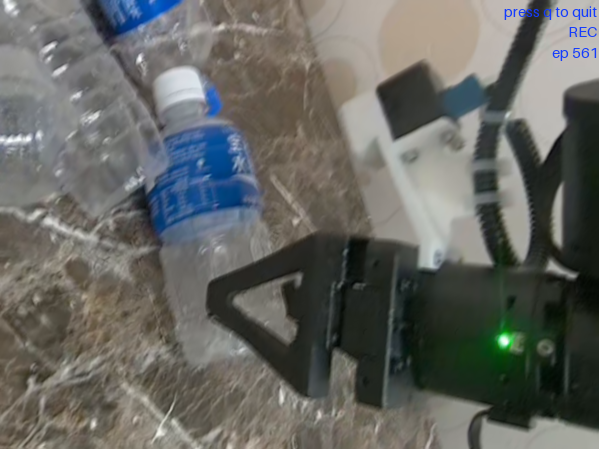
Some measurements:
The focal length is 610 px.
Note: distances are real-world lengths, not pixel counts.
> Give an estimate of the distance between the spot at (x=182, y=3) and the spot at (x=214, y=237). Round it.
14 cm.
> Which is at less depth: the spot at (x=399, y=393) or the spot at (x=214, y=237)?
The spot at (x=399, y=393).
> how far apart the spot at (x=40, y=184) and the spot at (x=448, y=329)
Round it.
17 cm.
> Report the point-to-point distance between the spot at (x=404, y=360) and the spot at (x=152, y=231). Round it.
16 cm.
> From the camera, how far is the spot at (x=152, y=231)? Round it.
36 cm.
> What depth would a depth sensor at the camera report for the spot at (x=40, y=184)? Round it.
23 cm.
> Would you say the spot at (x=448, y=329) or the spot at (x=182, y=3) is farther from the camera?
The spot at (x=182, y=3).
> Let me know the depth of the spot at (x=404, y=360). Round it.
27 cm.
